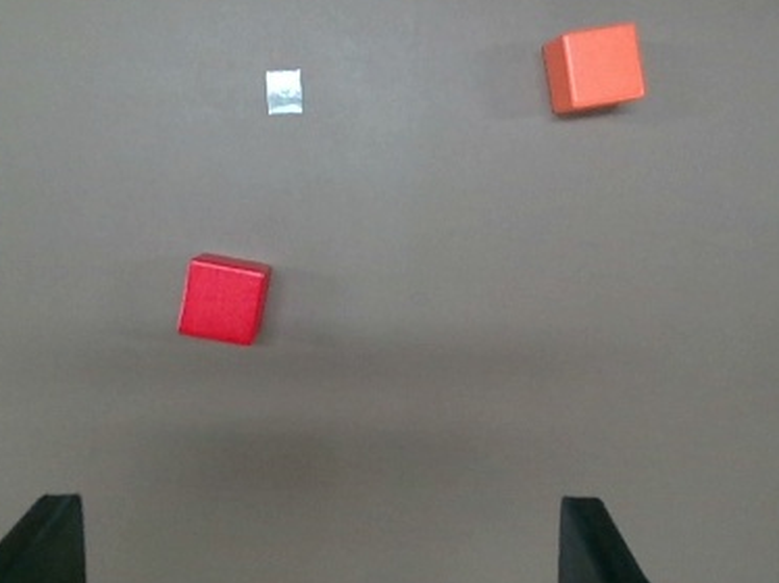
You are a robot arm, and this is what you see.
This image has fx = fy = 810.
To bring the small white tag near (x=282, y=82) horizontally closer to the orange cube near (x=592, y=65), is moving it leftward in the image the wrong way?
(A) no
(B) yes
B
If this photo were turned upside down, which would then appear higher in it: the orange cube near (x=592, y=65) or the red block near (x=228, y=286)?
(A) the orange cube
(B) the red block
B
Sliding the orange cube near (x=592, y=65) away from the red block near (x=228, y=286)? Push it right or left, as the camera sees it?
(A) right
(B) left
A
To group a napkin with the red block near (x=228, y=286), which side of the photo, right or left, should it be placed on?
(A) right
(B) left
B
